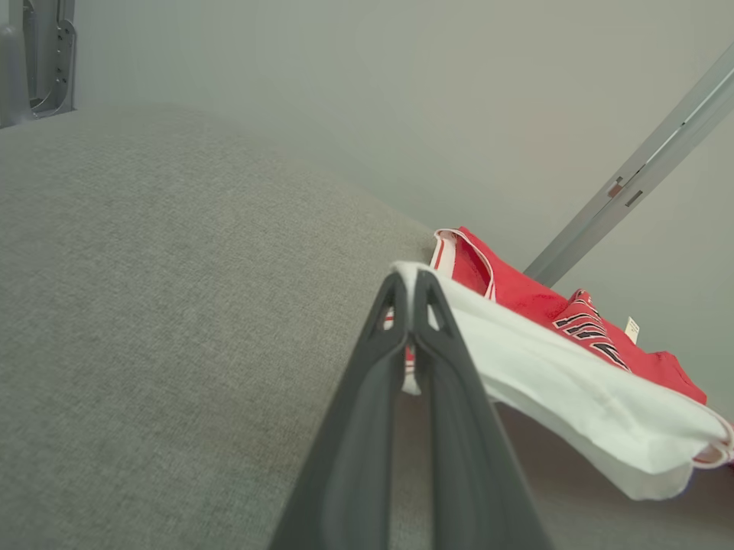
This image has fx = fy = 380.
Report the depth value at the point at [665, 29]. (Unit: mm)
486 millimetres
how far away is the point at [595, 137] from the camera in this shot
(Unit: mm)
589 millimetres
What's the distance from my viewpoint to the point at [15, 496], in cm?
13.2 centimetres
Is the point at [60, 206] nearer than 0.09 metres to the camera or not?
no
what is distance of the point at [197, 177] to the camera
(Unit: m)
0.301 metres
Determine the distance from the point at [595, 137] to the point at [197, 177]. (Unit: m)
0.612 metres
